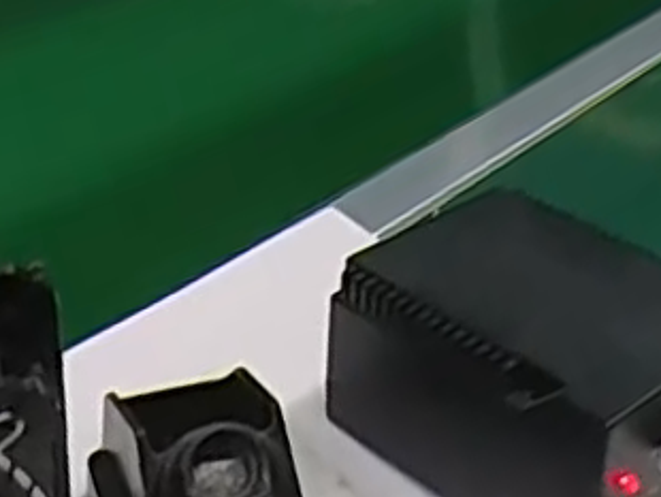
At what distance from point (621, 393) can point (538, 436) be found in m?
0.047

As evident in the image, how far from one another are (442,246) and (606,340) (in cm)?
8.2

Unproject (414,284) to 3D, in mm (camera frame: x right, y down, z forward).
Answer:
(33, 14, 474)

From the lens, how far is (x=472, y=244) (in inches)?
19.48

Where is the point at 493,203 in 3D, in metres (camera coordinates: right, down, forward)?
(0.070, -0.019, 0.524)

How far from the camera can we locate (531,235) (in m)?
0.506

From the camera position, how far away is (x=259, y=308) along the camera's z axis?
0.543 m

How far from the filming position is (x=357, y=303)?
19.27 inches

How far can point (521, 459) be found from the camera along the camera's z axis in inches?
18.01

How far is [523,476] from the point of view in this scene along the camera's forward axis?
458mm

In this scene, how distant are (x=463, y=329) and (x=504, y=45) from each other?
70.6 cm

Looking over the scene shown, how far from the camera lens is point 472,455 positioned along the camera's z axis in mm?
472

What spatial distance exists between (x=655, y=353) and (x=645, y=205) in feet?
1.019

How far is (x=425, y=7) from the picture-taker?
1.139 meters

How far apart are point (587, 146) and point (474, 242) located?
307 mm

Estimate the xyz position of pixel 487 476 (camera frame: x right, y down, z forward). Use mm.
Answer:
(60, 88, 469)

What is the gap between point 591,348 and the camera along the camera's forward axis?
1.434 ft

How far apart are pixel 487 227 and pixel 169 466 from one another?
0.574ft
